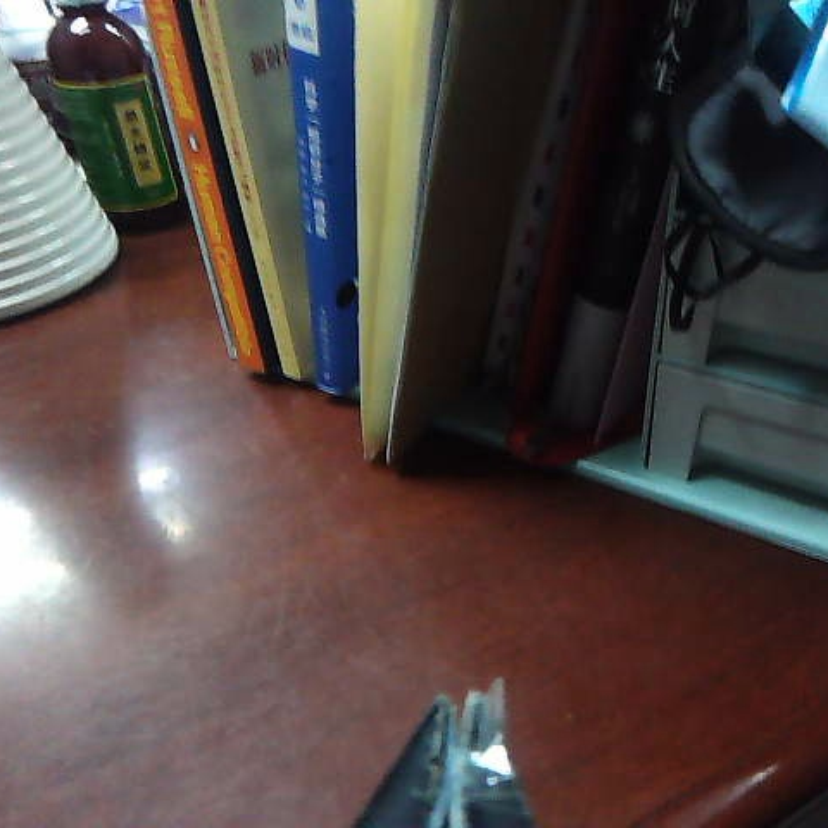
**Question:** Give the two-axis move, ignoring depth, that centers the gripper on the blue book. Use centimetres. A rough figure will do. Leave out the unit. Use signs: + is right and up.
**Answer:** [-8, +2]

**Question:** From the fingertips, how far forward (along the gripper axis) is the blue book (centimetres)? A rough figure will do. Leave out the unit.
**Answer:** 26

